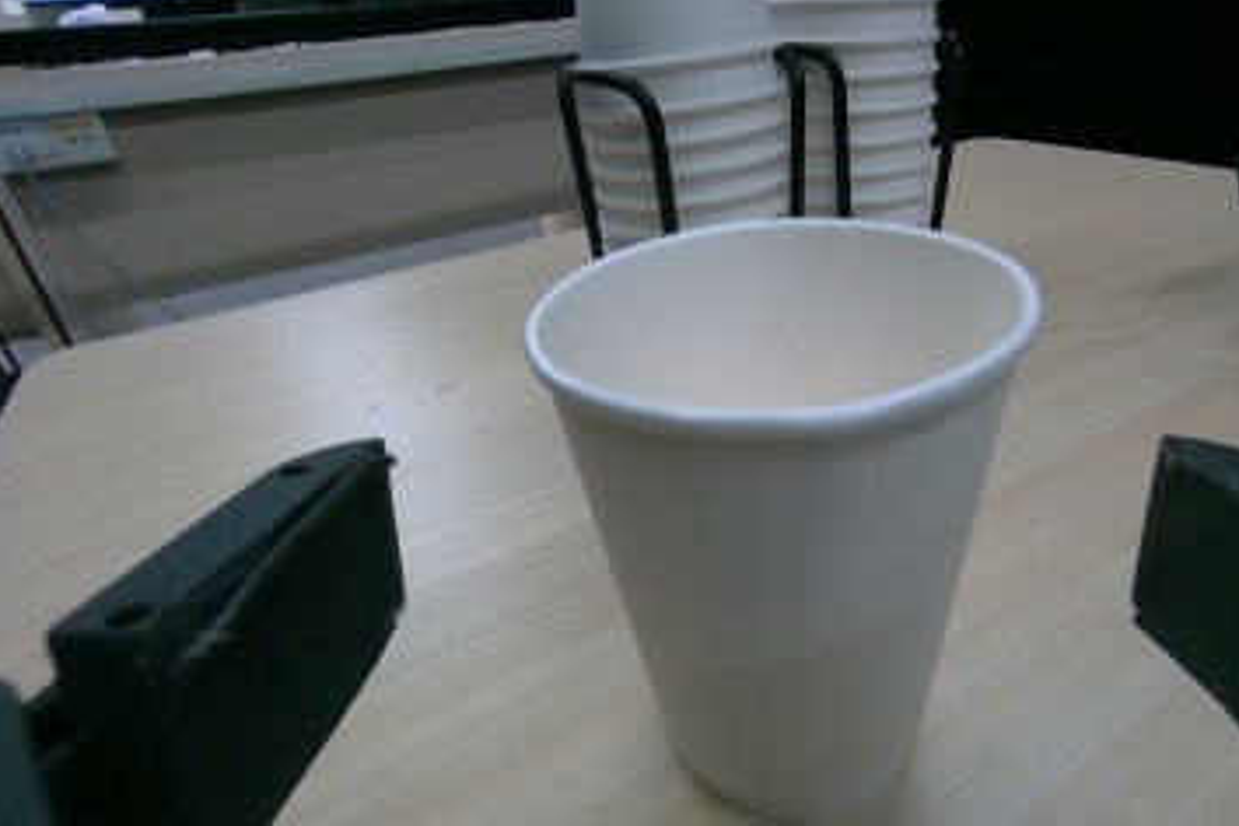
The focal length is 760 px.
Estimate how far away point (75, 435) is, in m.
0.340
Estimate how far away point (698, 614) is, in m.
0.130
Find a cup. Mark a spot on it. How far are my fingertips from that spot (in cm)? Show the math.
Where the fingertips would meet: pixel (776, 450), depth ≈ 11.2 cm
Cup: pixel (775, 362), depth ≈ 17.6 cm
Ahead = object depth - fingertip depth = 17.6 - 11.2 = 6.4 cm
Right of the fingertips ≈ 0.6 cm
Down from the fingertips ≈ -1.7 cm
Straight-line distance = sqrt(ahead^2 + right^2 + down^2) = sqrt(6.4^2 + 0.6^2 + (-1.7)^2) = 6.6 cm
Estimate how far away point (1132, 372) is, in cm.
33.3
